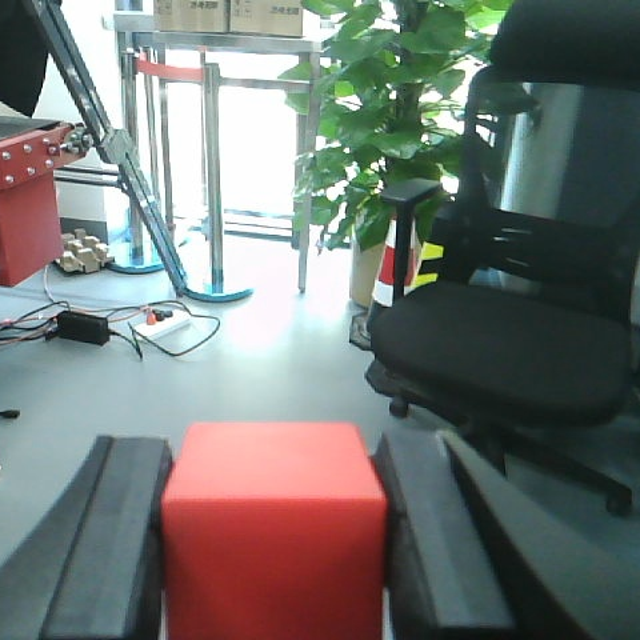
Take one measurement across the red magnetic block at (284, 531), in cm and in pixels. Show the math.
True size ≈ 3.0 cm
Opposite edges: (163, 531), (384, 531)
Size in pixels = 384 − 163 = 221 px
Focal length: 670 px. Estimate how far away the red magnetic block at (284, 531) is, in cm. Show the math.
Distance = focal length × true size / size in pixels = 670 × 3.0 / 221 = 9.1 cm
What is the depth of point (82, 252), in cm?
275.6
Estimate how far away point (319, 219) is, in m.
2.488
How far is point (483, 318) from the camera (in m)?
1.434
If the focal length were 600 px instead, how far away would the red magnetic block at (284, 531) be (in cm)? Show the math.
Distance = focal length × true size / size in pixels = 600 × 3.0 / 221 = 8.1 cm
